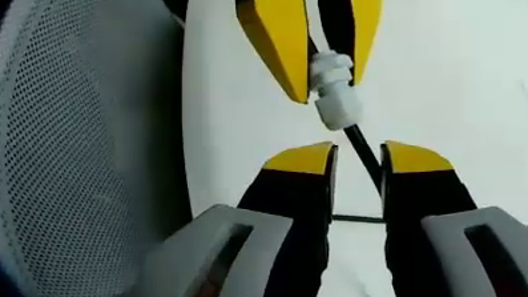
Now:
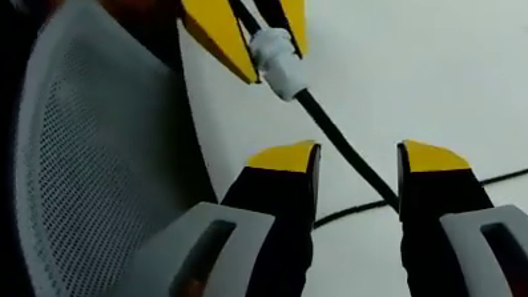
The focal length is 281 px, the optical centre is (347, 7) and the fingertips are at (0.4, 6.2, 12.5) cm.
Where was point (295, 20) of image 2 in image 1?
[362, 49]
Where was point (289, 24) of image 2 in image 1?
[354, 52]
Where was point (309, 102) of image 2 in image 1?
[355, 135]
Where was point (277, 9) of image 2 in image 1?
[348, 35]
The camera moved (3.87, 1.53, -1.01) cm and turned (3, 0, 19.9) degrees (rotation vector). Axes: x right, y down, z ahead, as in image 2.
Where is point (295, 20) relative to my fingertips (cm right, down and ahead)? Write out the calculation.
Match in image 1: (362, 49)
Lens distortion: small
Corrected for the turn = (362, 49) rotated by (-3, 0, -19.9) degrees = (378, 56)
Disparity in x = 378 - 295 = 83 px
Pixels from centre = 378 - 347 = 31 px
Depth = (focal length · move right - pixels from centre · move ahead) / disparity = (281 · 3.87 - 31 · (-1.01)) / 83 = (1087.47 - (-31.31)) / 83 = 1118.78 / 83 = 13.5 cm
Right of the camera = (x - centre x) · depth / focal length = (295 - 347) · 13.5 / 281 = -2.5 cm
Down from the camera = (y - centre y) · depth / focal length = (20 - 7) · 13.5 / 281 = 0.6 cm
Offset = (right, down, depth) - fingertips = (-2.5, 0.6, 13.5) - (0.4, 6.2, 12.5) = (-2.9, -5.6, 1.0) cm
Would the fingertips close on that exact spot? no
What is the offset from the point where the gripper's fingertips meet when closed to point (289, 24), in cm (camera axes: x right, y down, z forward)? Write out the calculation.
Match in image 1: (354, 52)
Lens distortion: small
Corrected for the turn = (354, 52) rotated by (-3, 0, -19.9) degrees = (372, 62)
Disparity in x = 372 - 289 = 83 px
Pixels from centre = 372 - 347 = 25 px
Depth = (focal length · move right - pixels from centre · move ahead) / disparity = (281 · 3.87 - 25 · (-1.01)) / 83 = (1087.47 - (-25.25)) / 83 = 1112.72 / 83 = 13.4 cm
Right of the camera = (x - centre x) · depth / focal length = (289 - 347) · 13.4 / 281 = -2.8 cm
Down from the camera = (y - centre y) · depth / focal length = (24 - 7) · 13.4 / 281 = 0.8 cm
Offset = (right, down, depth) - fingertips = (-2.8, 0.8, 13.4) - (0.4, 6.2, 12.5) = (-3.2, -5.4, 0.9) cm
Would the fingertips close on that exact spot? no
